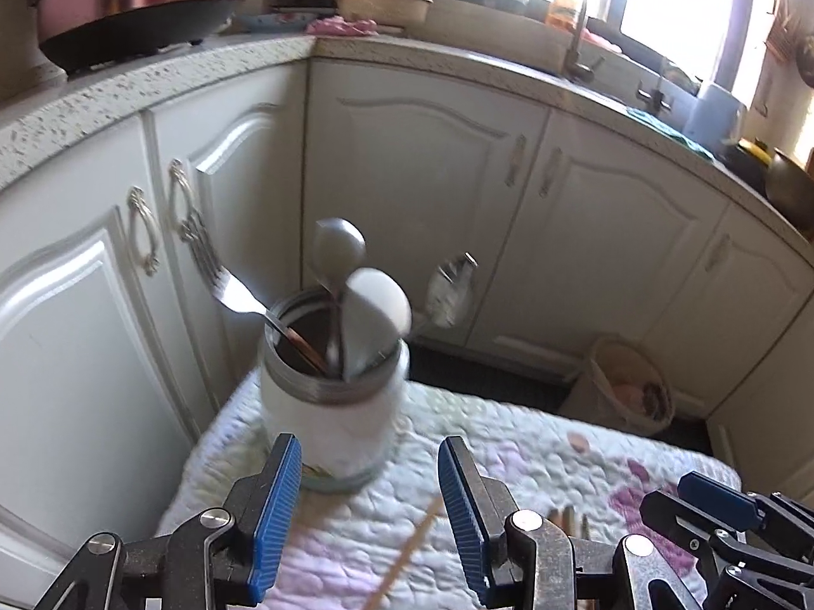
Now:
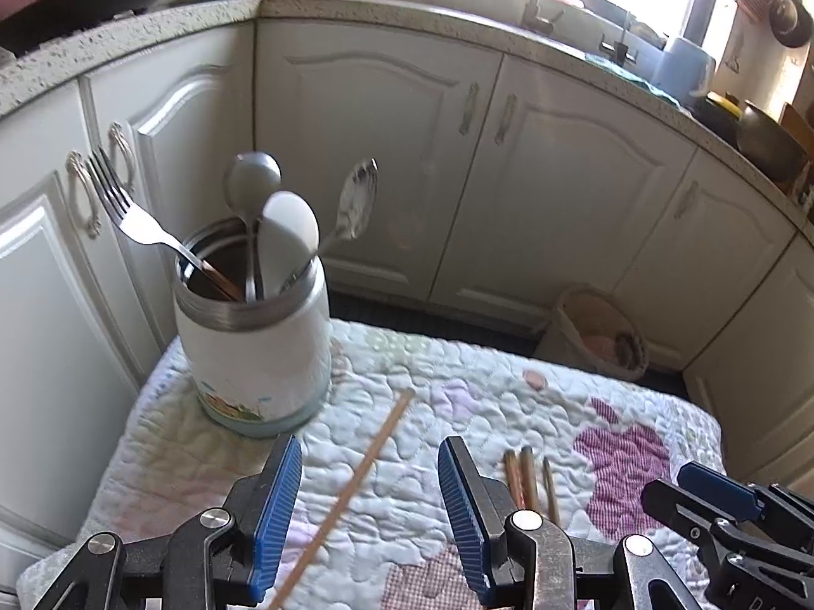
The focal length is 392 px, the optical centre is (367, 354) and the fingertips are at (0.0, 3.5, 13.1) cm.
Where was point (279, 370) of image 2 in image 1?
[354, 432]
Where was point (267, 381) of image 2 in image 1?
[341, 442]
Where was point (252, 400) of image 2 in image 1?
[328, 461]
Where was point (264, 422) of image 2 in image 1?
[335, 480]
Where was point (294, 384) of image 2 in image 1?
[367, 446]
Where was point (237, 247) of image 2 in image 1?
[320, 315]
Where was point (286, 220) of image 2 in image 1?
[375, 297]
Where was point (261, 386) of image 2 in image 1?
[336, 446]
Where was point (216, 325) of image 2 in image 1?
[305, 397]
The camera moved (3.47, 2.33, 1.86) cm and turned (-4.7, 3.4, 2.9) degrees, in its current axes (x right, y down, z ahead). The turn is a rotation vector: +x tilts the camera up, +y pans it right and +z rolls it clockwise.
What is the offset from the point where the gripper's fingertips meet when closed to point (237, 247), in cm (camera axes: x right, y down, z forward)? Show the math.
Match in image 1: (320, 315)
Lens distortion: too large to triangulate
Depth ≈ 23.3 cm
Right of the camera ≈ -8.2 cm
Down from the camera ≈ -6.8 cm
Offset = (right, down, depth) - fingertips = (-8.2, -6.8, 23.3) - (0.0, 3.5, 13.1) = (-8.2, -10.3, 10.2) cm
Would closing now pinch that exact spot? no
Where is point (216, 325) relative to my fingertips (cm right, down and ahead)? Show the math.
Match in image 1: (305, 397)
Lens distortion: too large to triangulate
Depth ≈ 19.1 cm
Right of the camera ≈ -7.8 cm
Down from the camera ≈ -1.5 cm
Offset = (right, down, depth) - fingertips = (-7.8, -1.5, 19.1) - (0.0, 3.5, 13.1) = (-7.8, -5.0, 6.0) cm
Would closing now pinch that exact spot? no
